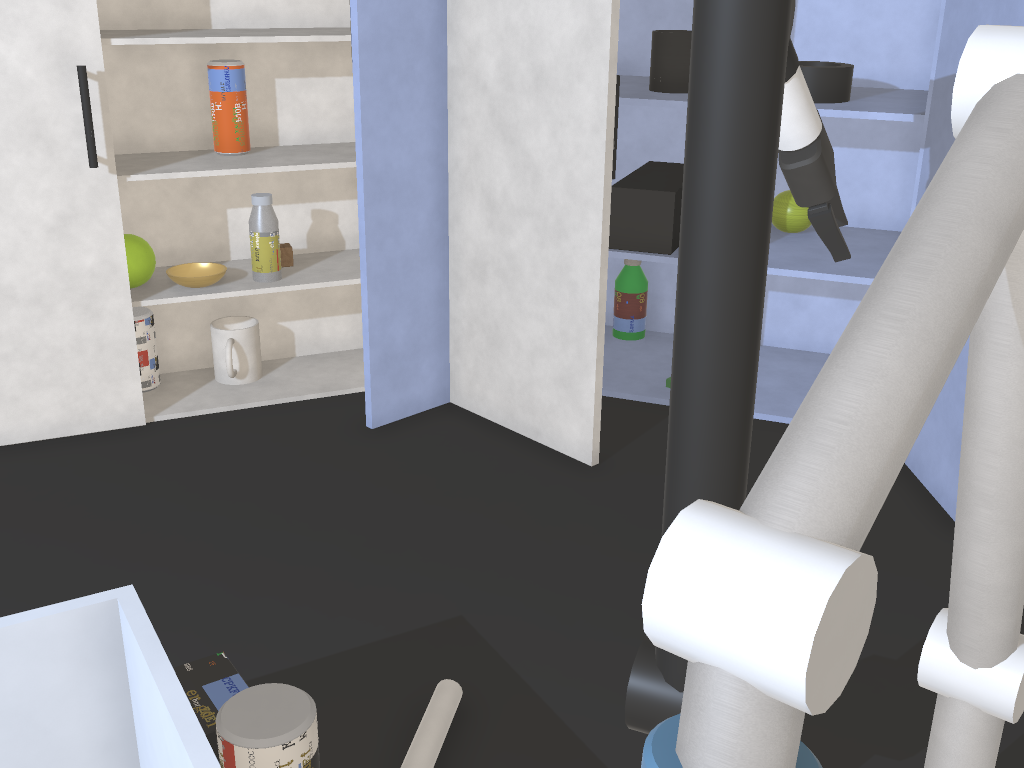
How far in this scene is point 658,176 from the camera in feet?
5.575

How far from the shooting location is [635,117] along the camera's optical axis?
73.84 inches

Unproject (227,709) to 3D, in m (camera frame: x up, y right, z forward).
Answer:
(-0.244, -0.213, 0.822)

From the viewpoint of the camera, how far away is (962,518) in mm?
710

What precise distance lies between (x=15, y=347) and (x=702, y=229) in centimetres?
116.3

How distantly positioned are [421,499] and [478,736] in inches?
18.07

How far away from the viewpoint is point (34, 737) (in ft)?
2.506

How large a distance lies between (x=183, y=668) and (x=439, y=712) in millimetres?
221

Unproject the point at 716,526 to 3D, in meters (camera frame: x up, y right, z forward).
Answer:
(-0.054, 0.077, 0.412)

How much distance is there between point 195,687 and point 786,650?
2.137ft

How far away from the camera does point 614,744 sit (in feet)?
3.137

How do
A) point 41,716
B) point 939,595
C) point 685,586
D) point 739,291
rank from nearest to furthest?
1. point 685,586
2. point 739,291
3. point 41,716
4. point 939,595

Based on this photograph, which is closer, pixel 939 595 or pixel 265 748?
pixel 265 748

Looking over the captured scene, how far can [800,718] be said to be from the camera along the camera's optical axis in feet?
1.367

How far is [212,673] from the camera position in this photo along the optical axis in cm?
92.0

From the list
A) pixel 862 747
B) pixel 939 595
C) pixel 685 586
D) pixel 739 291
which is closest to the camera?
pixel 685 586

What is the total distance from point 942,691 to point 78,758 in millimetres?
624

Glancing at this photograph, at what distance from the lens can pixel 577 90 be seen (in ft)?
4.372

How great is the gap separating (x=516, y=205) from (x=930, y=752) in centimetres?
87.8

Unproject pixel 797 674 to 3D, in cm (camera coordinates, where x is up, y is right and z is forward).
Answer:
(-10.0, 9.9, 37.9)

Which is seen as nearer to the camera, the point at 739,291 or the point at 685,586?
the point at 685,586

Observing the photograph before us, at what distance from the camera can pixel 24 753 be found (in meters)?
0.764
